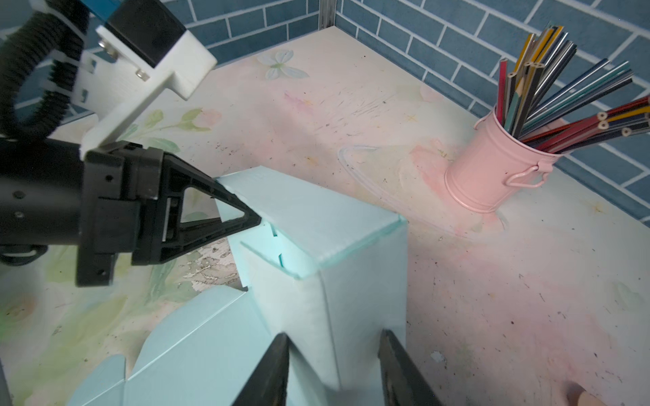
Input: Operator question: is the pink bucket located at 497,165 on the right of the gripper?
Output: Yep.
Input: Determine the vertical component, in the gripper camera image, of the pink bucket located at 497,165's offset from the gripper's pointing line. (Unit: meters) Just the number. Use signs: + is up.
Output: +0.009
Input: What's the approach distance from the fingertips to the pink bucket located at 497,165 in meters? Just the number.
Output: 0.213
